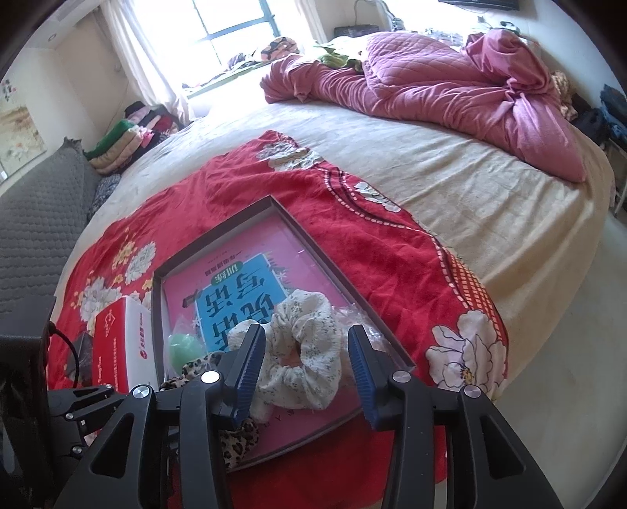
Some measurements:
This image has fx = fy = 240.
Check which of the point at (124,190) and the point at (292,378) is farther from the camera.
a. the point at (292,378)
b. the point at (124,190)
-> b.
Is the point at (201,415) further away from the camera than the point at (286,219)?
a. No
b. Yes
-> a.
The point at (163,405): more than 110 millimeters from the lens or not?
a. No
b. Yes
-> a.
What distance is there between the point at (201,415) and the point at (286,219)?
a. 295 millimeters
b. 155 millimeters
-> a.
Which one is more distant from the lens: the point at (316,201) or the point at (350,457)?
a. the point at (350,457)
b. the point at (316,201)
-> b.
